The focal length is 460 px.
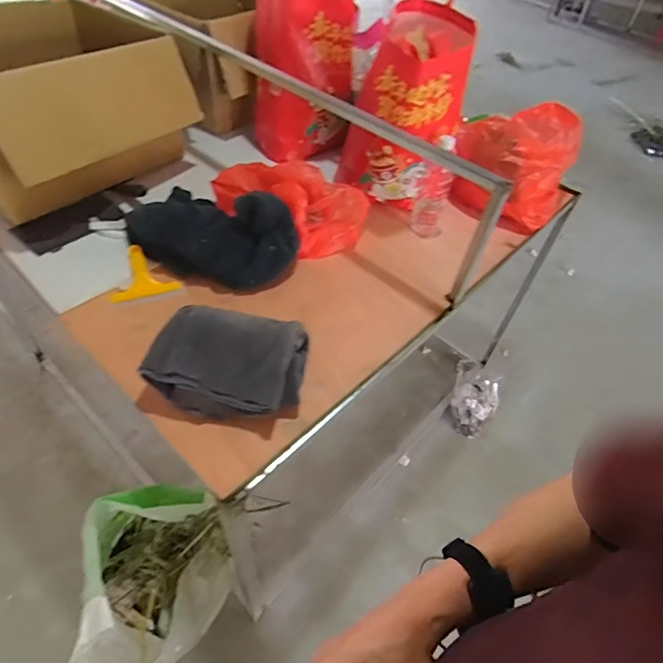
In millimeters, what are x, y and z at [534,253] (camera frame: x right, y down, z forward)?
(1063, -410, 2419)

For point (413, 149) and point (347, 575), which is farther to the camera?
point (347, 575)

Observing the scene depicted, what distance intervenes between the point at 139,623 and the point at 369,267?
906 mm

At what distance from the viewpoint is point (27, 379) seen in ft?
5.428

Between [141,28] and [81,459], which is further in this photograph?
[81,459]

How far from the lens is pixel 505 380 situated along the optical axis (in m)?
1.964

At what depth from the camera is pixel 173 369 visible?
2.287 feet

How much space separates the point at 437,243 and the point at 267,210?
43.4 centimetres

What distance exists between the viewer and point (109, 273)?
94.4 centimetres

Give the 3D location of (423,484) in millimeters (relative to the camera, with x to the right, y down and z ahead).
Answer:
(314, 520, 1570)

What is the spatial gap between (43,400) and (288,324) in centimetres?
129.3

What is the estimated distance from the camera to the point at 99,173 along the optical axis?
1.100m

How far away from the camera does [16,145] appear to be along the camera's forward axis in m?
0.829

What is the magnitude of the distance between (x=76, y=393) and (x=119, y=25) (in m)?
1.142

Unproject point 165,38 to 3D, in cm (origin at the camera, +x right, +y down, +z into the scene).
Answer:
(-35.0, -61.9, 97.7)

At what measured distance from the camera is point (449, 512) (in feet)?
5.024

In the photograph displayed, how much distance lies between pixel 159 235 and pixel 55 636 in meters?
1.156

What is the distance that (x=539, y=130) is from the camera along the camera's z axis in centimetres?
117.6

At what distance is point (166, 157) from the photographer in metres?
1.185

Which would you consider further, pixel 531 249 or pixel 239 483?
pixel 531 249

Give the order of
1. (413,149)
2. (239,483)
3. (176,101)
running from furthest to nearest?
(176,101) > (413,149) > (239,483)

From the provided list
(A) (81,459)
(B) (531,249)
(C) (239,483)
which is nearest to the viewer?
(C) (239,483)

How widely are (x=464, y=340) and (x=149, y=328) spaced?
138.6 cm
